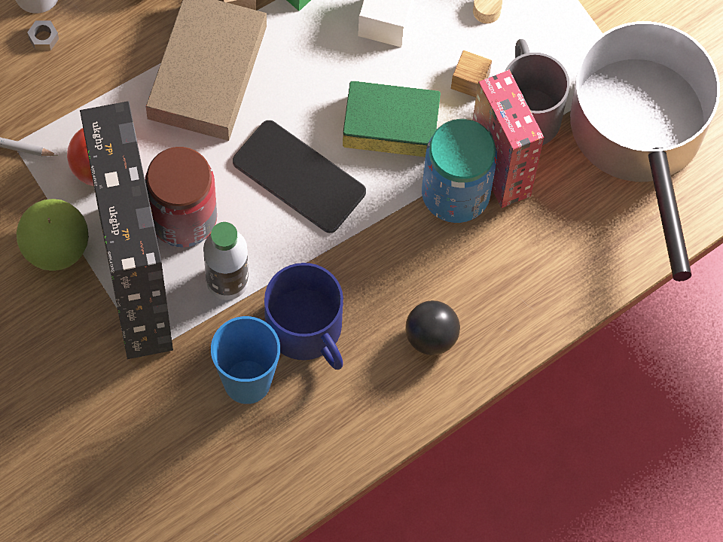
Input: If you measured straight from the mug at pixel (306, 312) to the block at pixel (470, 72) with a ruler, what would you get?
a: 0.4 meters b: 0.2 meters c: 0.8 meters
Output: a
Input: How far is the ball at pixel (432, 327) located from the box at pixel (127, 229)?
a: 0.4 meters b: 0.8 meters c: 1.7 meters
Output: a
Input: Quick one: depth of the ball at pixel (432, 327)?
a: 2.9 meters b: 5.6 meters c: 1.5 meters d: 10.7 meters
Output: a
Input: How far away does the mug at pixel (306, 312) sit from the point where this was shot?
a: 17.6 meters b: 3.0 meters c: 9.7 meters d: 5.4 meters
Output: b
Input: Let me know whether the block at pixel (470, 72) is farther from the camera than 6.3 meters.
a: No b: Yes
Output: a
